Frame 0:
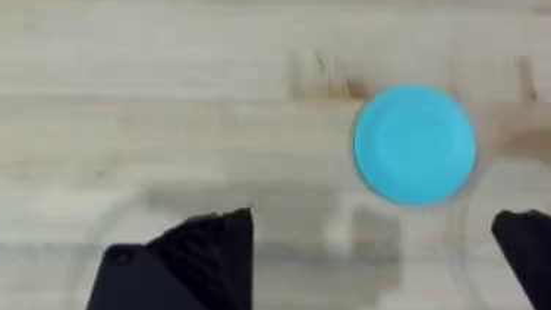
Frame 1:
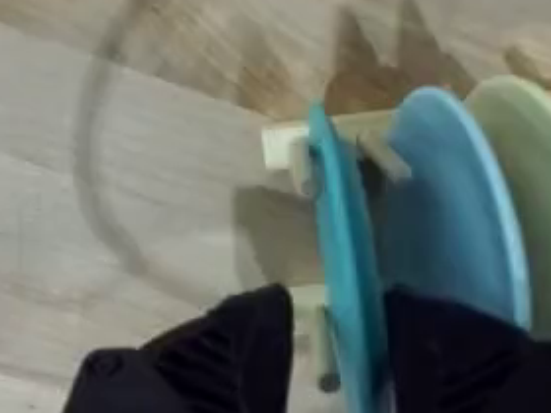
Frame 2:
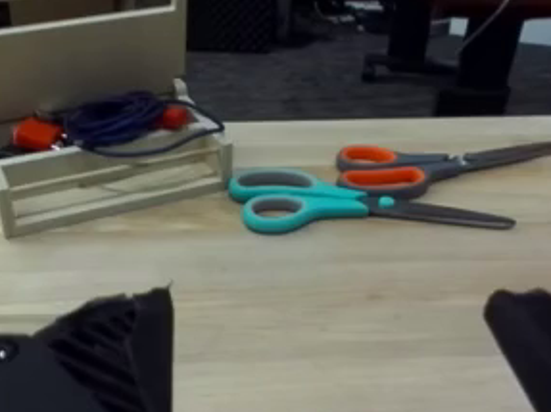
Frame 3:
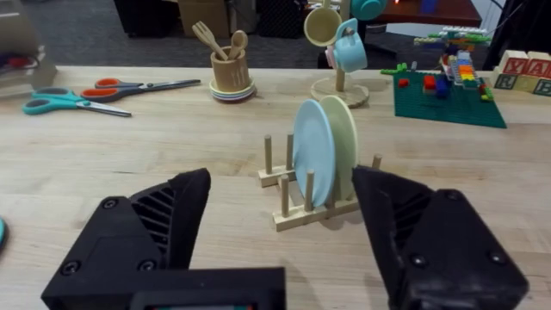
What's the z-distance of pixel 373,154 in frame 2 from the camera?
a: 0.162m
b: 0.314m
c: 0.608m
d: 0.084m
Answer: c: 0.608m
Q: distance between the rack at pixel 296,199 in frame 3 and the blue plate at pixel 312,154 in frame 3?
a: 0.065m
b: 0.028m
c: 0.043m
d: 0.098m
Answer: a: 0.065m
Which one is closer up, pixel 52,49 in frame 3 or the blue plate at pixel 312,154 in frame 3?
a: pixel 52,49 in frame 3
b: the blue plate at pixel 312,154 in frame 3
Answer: b: the blue plate at pixel 312,154 in frame 3
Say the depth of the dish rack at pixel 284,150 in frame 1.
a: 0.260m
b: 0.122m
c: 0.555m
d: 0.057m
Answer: a: 0.260m
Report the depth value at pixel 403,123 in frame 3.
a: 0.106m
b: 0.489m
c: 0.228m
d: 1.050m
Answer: b: 0.489m
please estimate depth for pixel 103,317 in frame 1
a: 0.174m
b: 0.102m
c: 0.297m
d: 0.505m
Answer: c: 0.297m
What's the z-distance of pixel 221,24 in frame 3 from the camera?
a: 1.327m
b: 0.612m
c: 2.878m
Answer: c: 2.878m
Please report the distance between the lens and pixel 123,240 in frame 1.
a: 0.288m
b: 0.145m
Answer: a: 0.288m
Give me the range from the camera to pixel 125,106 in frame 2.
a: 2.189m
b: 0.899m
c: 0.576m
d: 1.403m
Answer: c: 0.576m
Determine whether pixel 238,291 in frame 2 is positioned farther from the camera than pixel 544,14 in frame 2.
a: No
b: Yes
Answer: a: No
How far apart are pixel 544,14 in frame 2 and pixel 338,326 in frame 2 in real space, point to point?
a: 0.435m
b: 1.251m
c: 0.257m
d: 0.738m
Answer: b: 1.251m
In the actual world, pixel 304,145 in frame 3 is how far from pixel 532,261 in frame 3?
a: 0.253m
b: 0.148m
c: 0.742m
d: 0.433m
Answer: a: 0.253m
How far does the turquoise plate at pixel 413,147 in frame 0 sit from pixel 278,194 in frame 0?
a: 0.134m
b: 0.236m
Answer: a: 0.134m
